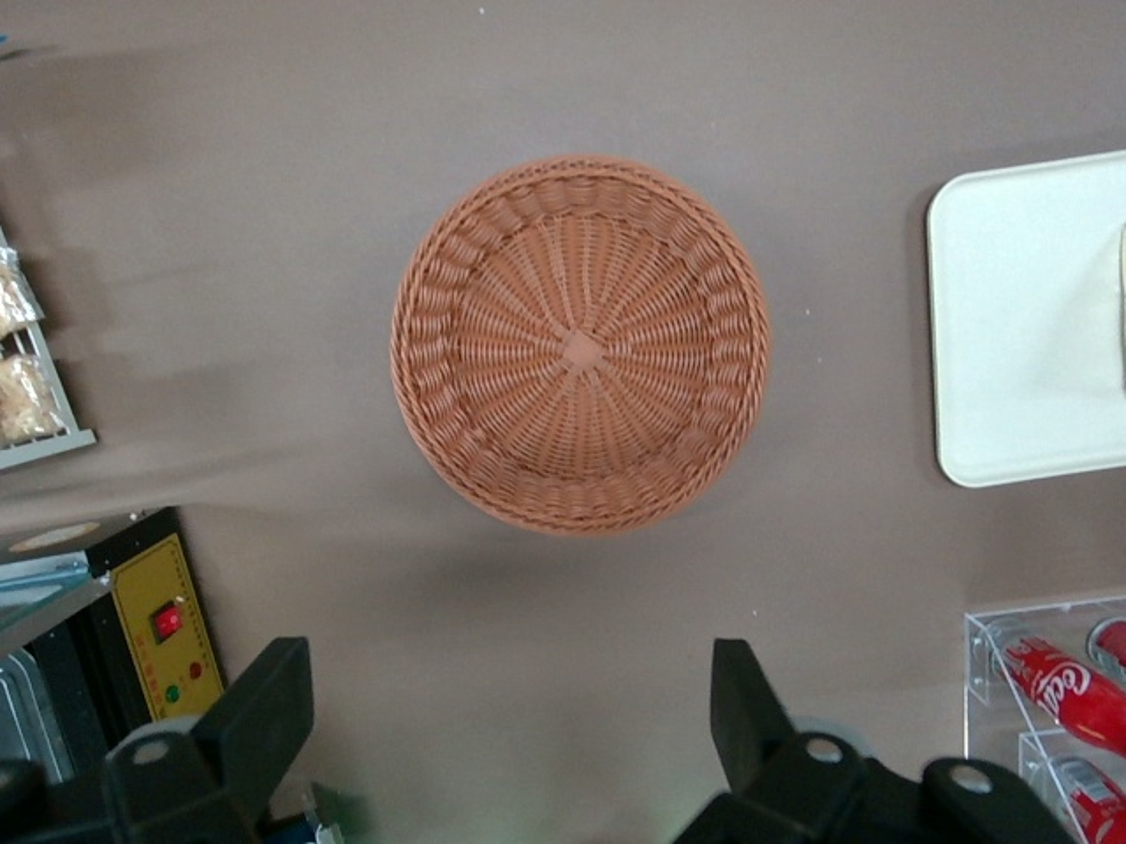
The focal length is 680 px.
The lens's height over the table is 58.6 centimetres.
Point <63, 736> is 14.5 centimetres above the table.
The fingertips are 43.5 centimetres off the table.
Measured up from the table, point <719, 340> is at 2.7 centimetres.
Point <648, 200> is 4.0 centimetres above the table.
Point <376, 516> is 0.0 centimetres above the table.
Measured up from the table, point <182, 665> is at 5.4 centimetres.
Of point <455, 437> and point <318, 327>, point <318, 327> is lower.
